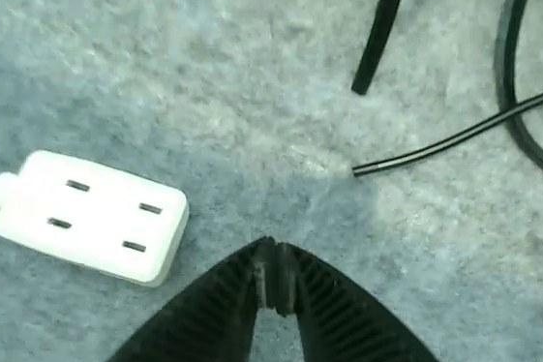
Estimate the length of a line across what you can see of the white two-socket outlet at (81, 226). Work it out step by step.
Physical size ≈ 3.1 cm
Edges: (70, 261), (101, 164)
Size in pixels = sqrt((101 - 70)^2 + (261 - 164)^2) = 102 px
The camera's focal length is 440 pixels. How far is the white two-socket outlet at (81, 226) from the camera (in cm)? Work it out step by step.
Distance from the camera = focal length * physical size / size in pixels = 440 * 3.1 / 102 = 13.4 cm
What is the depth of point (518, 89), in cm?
13.7
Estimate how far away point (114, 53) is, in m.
0.13
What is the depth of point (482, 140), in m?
0.14
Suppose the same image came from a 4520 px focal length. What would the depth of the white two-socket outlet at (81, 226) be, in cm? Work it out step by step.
Distance from the camera = focal length * physical size / size in pixels = 4520 * 3.1 / 102 = 137.4 cm
